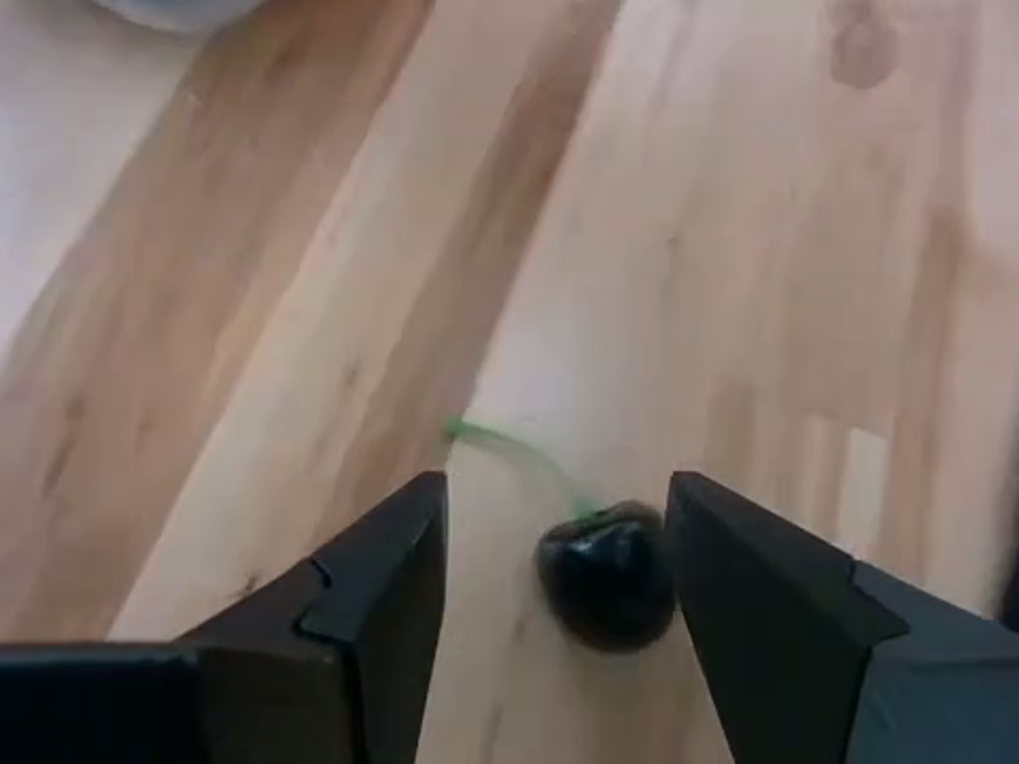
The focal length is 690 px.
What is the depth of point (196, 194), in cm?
15.0
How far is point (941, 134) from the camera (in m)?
0.180
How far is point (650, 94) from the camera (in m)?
0.173
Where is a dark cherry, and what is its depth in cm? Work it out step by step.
Pixel: (599, 552)
Opposite edges: (595, 515), (617, 651)
Size in the image = √((617 - 595)² + (651 - 515)²) = 138 px
Actual size ≈ 2.5 cm
Distance = focal length · actual size / size in the image = 690 · 2.5 / 138 = 12.5 cm
